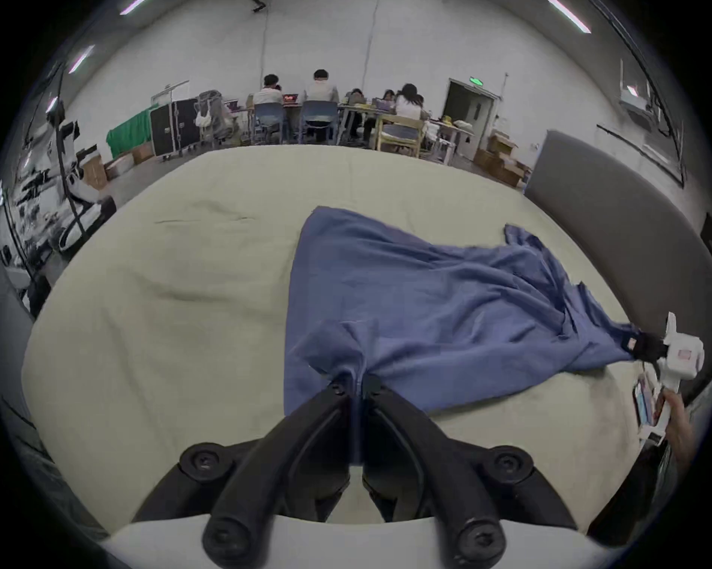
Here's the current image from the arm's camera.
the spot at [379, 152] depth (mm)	973
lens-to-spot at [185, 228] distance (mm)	359
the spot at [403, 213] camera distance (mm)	479
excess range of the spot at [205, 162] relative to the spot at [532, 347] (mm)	556
